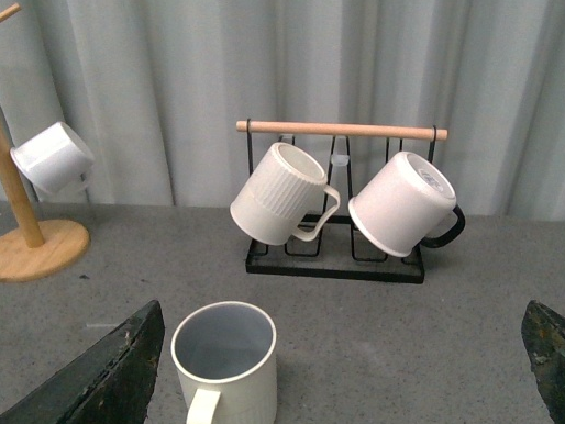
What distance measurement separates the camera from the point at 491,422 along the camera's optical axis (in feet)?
1.23

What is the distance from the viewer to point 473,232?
63.9 centimetres

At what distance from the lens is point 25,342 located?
18.53 inches

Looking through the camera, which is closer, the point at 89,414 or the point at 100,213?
the point at 89,414

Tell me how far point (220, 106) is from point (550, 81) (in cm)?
46.9

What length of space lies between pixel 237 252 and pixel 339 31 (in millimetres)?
320

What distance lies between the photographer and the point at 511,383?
406 millimetres

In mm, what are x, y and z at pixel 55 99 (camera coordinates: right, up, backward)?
(-331, 165, -647)

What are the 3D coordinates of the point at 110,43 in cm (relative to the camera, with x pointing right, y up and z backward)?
(-22.4, 22.0, -57.6)

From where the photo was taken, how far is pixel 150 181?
27.47 inches

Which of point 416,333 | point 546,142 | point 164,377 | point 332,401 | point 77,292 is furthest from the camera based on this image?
point 546,142

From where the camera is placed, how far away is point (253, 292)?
532 millimetres

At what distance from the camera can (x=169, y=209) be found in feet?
2.33

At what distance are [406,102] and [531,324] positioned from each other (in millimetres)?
565

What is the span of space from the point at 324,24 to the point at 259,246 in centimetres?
30.4

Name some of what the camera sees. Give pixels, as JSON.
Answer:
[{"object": "cup", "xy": [226, 379]}]

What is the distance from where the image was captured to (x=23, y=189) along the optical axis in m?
0.57

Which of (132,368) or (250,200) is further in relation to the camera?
(250,200)
